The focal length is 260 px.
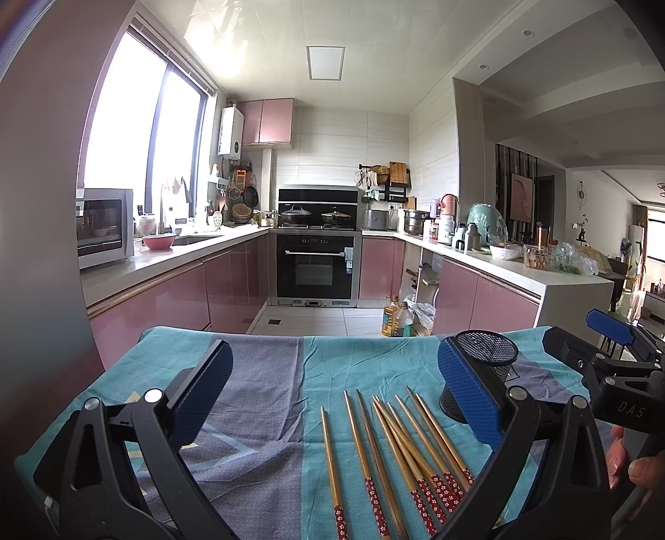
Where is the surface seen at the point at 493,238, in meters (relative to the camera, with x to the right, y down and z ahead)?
(1.089, -0.209, 1.513)

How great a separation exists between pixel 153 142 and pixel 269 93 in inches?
57.70

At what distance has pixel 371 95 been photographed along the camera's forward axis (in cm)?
223.6

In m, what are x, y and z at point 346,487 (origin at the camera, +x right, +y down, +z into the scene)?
(0.011, 0.202, 0.172)

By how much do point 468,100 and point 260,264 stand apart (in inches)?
93.35

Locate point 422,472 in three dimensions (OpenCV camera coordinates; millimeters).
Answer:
(87, 202, 182)

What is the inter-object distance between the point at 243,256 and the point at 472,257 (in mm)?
1448

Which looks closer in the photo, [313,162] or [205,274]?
[205,274]

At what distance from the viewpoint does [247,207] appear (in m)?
2.672

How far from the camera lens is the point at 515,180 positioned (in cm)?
283.9

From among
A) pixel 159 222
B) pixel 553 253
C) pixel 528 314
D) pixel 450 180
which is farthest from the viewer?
pixel 450 180

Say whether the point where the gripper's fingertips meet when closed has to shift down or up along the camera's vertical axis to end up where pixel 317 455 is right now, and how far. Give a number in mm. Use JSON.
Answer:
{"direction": "down", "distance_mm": 156}

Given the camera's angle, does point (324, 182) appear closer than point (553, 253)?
No

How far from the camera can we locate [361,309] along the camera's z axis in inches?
101.13

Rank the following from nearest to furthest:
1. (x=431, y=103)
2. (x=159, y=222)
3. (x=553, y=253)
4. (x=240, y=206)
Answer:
(x=553, y=253)
(x=159, y=222)
(x=431, y=103)
(x=240, y=206)

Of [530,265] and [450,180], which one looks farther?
[450,180]

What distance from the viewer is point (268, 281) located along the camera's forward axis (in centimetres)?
248.8

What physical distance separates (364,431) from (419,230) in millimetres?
2100

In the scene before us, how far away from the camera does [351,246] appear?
96.42 inches

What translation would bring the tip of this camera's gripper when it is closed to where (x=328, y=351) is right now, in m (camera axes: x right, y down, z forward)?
(-0.010, 0.104, 0.286)

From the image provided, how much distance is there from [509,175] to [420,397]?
3.818m

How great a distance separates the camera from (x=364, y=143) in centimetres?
274.8

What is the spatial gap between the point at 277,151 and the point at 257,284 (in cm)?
162.0

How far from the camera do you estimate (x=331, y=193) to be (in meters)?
2.743

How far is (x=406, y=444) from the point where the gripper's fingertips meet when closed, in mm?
198

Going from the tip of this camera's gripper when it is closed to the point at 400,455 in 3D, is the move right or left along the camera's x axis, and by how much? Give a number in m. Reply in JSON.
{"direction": "right", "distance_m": 0.069}

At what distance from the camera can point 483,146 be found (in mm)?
1647
